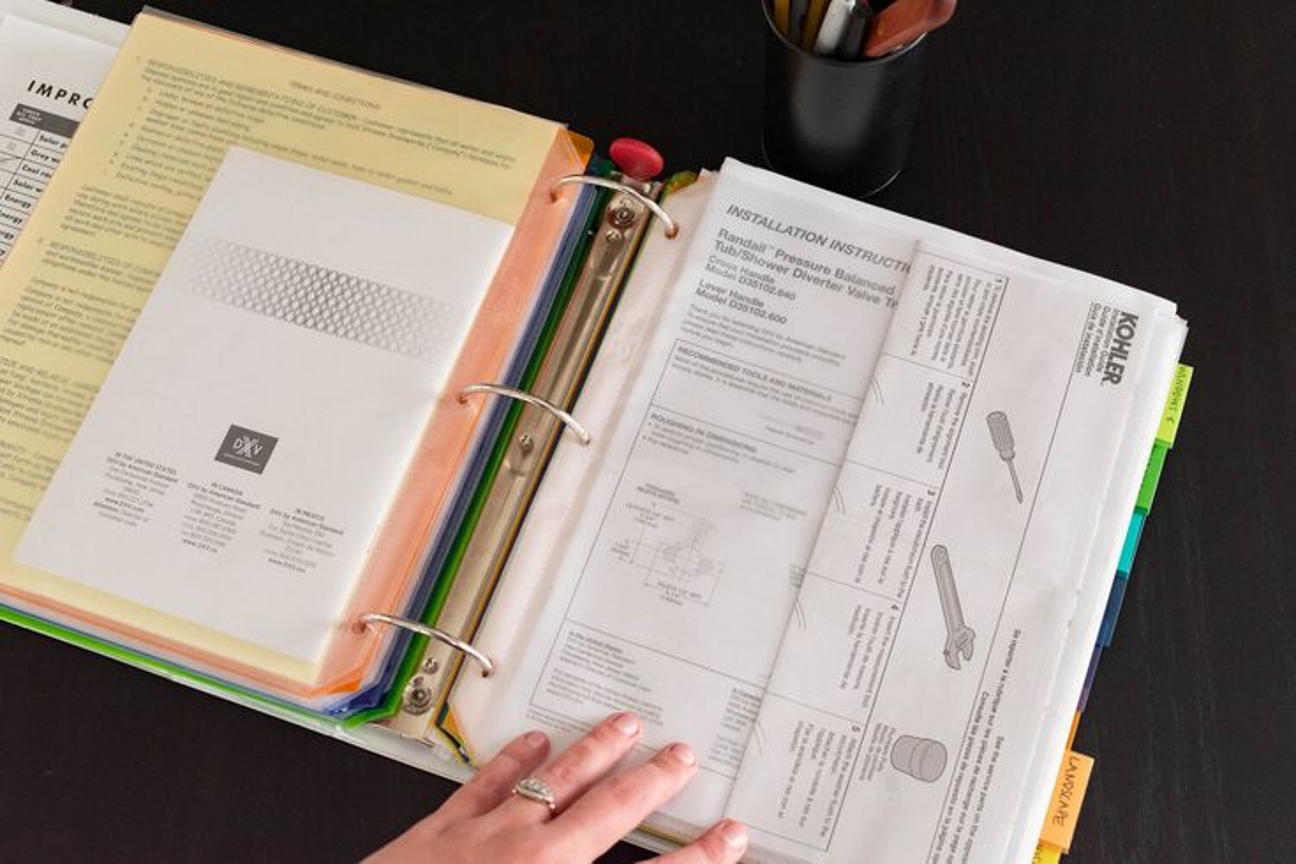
**Question:** In the real world, how long is the binder metal ring located at (x=432, y=633)? Reply in plain English.
**Answer:** I'd say 6.0 cm.

**Question:** From the image, estimate how long the white paper page located at (x=704, y=485) really is. Reply in plain English.
**Answer:** Approximately 25.6 cm.

**Question:** please estimate depth for the three-ring binder located at (x=529, y=439)
Reply in plain English.
**Answer:** Looks like 88.8 cm.

**Question:** I want to know how far the white paper page located at (x=704, y=485) is from the camera. Reply in plain English.
**Answer:** 86.5 cm or so.

